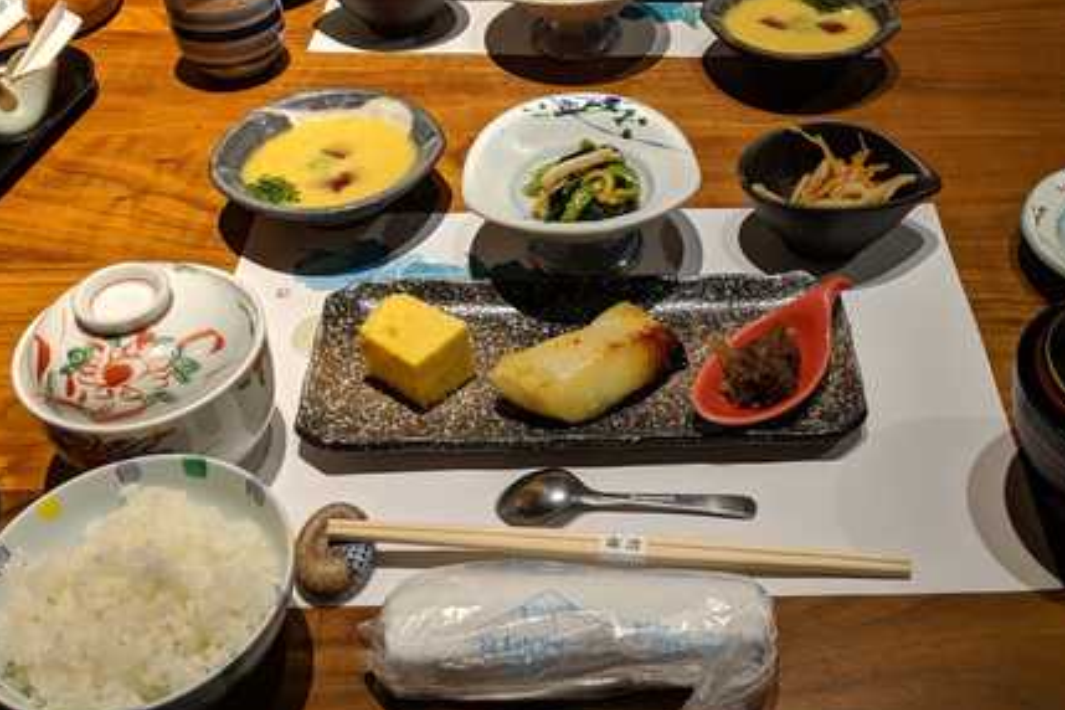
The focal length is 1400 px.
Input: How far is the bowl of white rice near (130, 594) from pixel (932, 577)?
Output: Looks like 294 mm.
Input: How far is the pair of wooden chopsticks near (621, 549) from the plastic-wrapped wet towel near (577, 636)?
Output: Looks like 45 mm.
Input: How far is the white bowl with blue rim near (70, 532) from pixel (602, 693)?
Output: Looks like 206 mm.
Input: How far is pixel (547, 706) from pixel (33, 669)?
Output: Looks like 176 mm.
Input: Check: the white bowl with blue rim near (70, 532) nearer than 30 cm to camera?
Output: No
